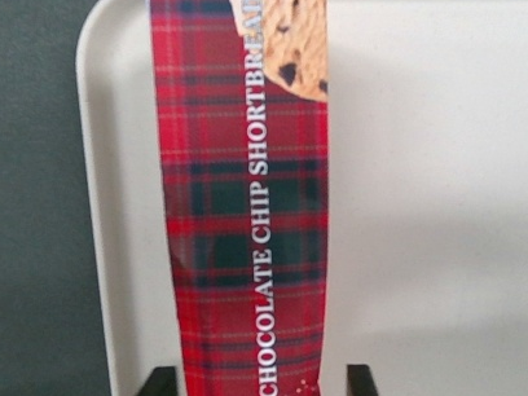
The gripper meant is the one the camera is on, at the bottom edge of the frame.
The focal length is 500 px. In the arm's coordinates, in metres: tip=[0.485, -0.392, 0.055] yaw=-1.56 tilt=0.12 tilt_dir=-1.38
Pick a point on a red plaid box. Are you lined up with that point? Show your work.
Red plaid box: pixel (253, 162)
Where the gripper would land: (256, 381)
Offset right in the image ≈ -0.001 m
Offset up in the image ≈ 0.072 m
Image right, in the arm's axes = (cos(yaw), sin(yaw)) = (cos(-1.56), sin(-1.56)) = (0.011, -1.000)
Image up, in the arm's axes = (-sin(yaw), cos(yaw)) = (1.000, 0.011)
Move = offset right · image right + offset up · image up = -0.001 · (0.011, -1.000) + 0.072 · (1.000, 0.011) = (0.072, 0.002) m
Goal = tip + move = (0.485, -0.392) + (0.072, 0.002) = (0.557, -0.390) m
Length of the move = √(0.072² + 0.002²) = 0.072 m
Lined up (within 0.02 m)? 0.072 ≥ 0.02, so no
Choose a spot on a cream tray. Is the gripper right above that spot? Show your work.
Cream tray: pixel (523, 228)
Where the gripper would land: (256, 381)
Offset right in the image ≈ 0.118 m
Offset up in the image ≈ 0.040 m
Image right, in the arm's axes = (cos(yaw), sin(yaw)) = (cos(-1.56), sin(-1.56)) = (0.011, -1.000)
Image up, in the arm's axes = (-sin(yaw), cos(yaw)) = (1.000, 0.011)
Move = offset right · image right + offset up · image up = 0.118 · (0.011, -1.000) + 0.040 · (1.000, 0.011) = (0.041, -0.118) m
Goal = tip + move = (0.485, -0.392) + (0.041, -0.118) = (0.526, -0.510) m
Length of the move = √(0.041² + (-0.118)²) = 0.125 m
Lined up (within 0.02 m)? 0.125 ≥ 0.02, so no
